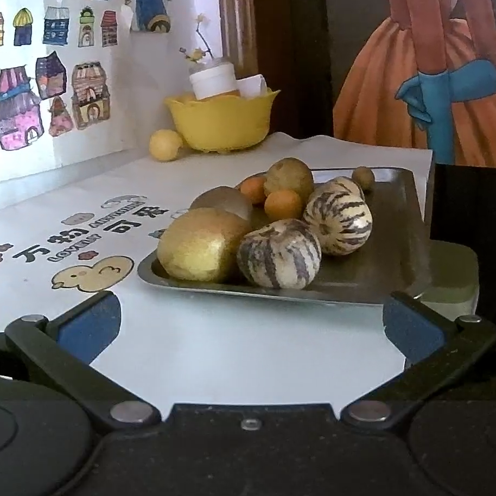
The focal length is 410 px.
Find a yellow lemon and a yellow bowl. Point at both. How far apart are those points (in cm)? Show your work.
Yellow lemon: at (166, 142), depth ≈ 67.4 cm
Yellow bowl: at (224, 122), depth ≈ 67.2 cm
Offset across the image ≈ 10.3 cm
Depth offset = 67.4 − 67.2 = 0.2 cm
Total distance = √(offset across the image² + depth offset²) = √(10.3² + 0.2²) = 10.3 cm
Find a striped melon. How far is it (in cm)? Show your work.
Position in the image: (281, 255)
Edge pixels: (237, 254), (320, 254)
Size in the image = 320 − 237 = 83 px
Actual size ≈ 5.2 cm
Distance = focal length × actual size / size in the image = 410 × 5.2 / 83 = 25.7 cm
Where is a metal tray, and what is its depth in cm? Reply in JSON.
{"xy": [393, 260], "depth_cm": 29.1}
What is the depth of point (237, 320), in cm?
24.1
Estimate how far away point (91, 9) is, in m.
0.57
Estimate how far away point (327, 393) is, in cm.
17.7
